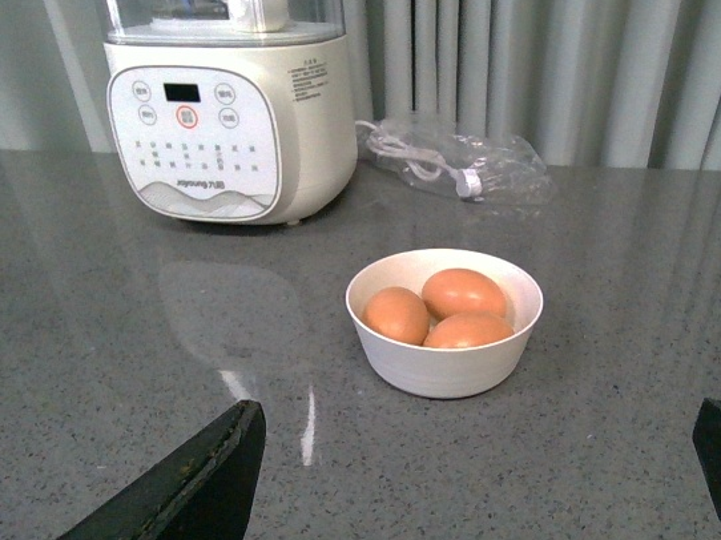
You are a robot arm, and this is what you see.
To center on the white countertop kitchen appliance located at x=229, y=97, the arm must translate left.
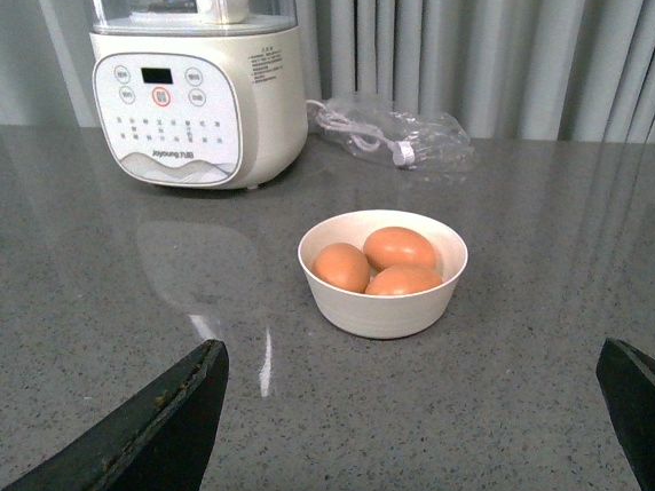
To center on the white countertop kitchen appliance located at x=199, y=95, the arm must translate left.
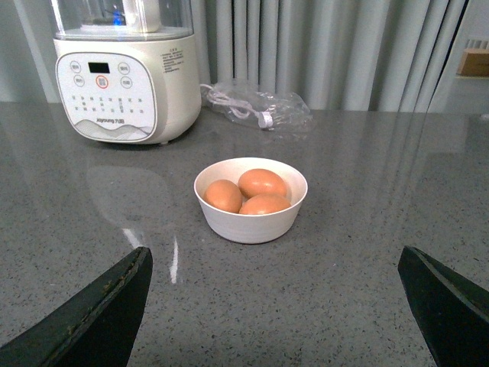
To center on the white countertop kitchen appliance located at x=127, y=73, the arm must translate left.
